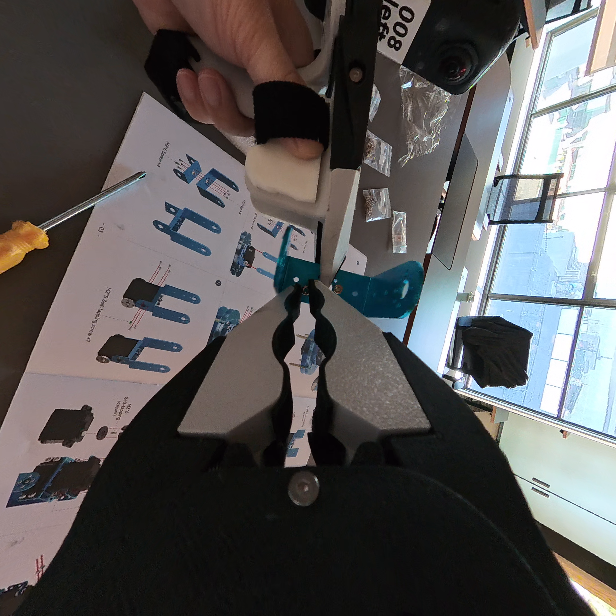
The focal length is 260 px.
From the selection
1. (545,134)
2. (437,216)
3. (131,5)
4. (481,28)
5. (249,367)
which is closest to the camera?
(249,367)

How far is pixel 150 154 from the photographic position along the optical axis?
0.192m

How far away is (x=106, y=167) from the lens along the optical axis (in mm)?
177

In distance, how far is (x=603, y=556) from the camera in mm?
2112

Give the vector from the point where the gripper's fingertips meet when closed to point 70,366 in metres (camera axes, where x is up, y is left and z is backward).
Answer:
(-0.053, 0.160, -0.023)

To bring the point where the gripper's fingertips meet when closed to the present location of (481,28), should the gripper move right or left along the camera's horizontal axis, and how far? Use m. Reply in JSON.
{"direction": "right", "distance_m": 0.093}

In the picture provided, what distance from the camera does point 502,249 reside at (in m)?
3.184

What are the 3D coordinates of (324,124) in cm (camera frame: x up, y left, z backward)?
(8.9, -0.8, -12.6)

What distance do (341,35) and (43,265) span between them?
0.209m

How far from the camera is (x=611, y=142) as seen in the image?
8.928 feet

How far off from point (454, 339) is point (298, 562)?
279.7 cm

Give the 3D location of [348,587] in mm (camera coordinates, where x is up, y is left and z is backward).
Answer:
(-42, -6, -39)

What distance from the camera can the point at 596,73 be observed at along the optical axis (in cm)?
298.1

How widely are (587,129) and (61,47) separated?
4.667 meters

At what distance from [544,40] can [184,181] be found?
18.188 feet

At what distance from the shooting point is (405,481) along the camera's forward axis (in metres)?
0.051

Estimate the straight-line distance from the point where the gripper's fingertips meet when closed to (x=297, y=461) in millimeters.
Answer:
270

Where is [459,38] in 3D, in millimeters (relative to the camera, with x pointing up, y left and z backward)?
(148, -84, -143)

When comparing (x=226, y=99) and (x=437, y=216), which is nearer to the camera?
(x=226, y=99)

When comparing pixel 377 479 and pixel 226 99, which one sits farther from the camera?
pixel 226 99

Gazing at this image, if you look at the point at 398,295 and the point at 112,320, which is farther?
the point at 112,320

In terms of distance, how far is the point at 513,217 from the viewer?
2197 mm

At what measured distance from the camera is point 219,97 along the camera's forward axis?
13.7 centimetres

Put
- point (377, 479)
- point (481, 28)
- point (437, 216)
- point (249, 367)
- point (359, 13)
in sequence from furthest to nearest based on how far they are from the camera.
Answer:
point (437, 216) → point (481, 28) → point (359, 13) → point (249, 367) → point (377, 479)

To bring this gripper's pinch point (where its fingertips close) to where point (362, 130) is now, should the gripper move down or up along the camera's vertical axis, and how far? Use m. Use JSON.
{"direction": "up", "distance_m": 0.069}

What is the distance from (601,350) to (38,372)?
3.683 metres

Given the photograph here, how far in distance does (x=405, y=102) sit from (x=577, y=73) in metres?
4.833
